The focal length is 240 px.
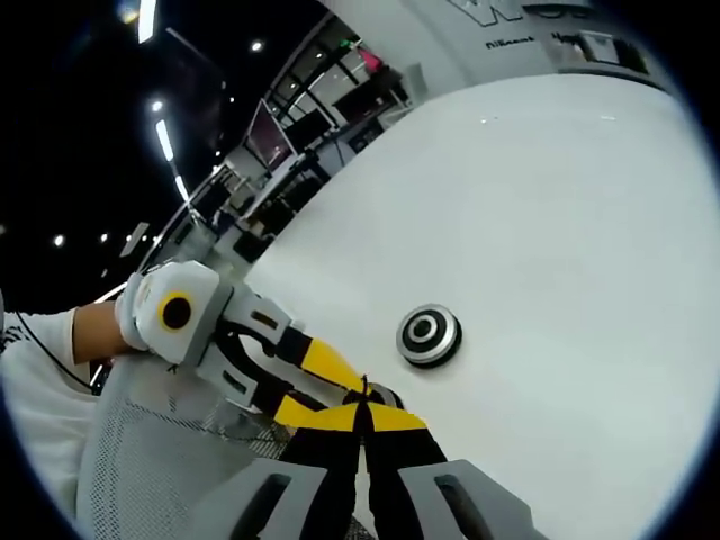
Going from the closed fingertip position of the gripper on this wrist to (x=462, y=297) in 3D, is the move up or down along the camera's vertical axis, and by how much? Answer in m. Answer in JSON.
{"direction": "up", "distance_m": 0.053}

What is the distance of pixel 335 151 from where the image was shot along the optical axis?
1.797 m

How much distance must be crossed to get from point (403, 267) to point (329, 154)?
75.28 inches

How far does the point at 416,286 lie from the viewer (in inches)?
7.88

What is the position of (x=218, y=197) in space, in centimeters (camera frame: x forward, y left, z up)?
(288.9, 213.8, 131.0)

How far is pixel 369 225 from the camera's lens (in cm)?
31.8

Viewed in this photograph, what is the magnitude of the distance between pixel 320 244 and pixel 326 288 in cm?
12.1

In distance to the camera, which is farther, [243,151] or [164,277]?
[243,151]

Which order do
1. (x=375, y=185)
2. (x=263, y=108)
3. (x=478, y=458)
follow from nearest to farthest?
(x=478, y=458), (x=375, y=185), (x=263, y=108)

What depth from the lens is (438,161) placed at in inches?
12.98

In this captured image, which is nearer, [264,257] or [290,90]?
[264,257]

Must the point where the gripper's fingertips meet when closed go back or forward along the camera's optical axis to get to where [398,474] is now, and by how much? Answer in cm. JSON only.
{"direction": "back", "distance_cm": 7.5}

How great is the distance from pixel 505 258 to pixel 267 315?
0.182 m

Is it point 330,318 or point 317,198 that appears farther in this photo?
point 317,198

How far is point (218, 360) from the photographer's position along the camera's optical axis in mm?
145

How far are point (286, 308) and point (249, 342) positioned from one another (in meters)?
0.086

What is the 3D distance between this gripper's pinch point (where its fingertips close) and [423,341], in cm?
4.5

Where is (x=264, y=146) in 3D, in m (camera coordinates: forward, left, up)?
(0.719, 0.363, 0.514)

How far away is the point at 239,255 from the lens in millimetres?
3487

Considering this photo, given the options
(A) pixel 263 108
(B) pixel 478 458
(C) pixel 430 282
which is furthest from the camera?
(A) pixel 263 108

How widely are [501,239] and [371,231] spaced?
0.559 ft

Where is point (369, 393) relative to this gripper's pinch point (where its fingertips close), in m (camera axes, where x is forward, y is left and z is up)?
(0.012, 0.000, -0.005)

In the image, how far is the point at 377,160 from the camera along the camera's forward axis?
0.515 metres

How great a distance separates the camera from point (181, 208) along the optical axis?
4093 millimetres

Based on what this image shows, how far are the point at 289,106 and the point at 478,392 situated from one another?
4839 millimetres

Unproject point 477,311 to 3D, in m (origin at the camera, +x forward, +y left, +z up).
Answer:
(0.151, -0.079, -0.018)

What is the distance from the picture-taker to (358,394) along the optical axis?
0.455 feet
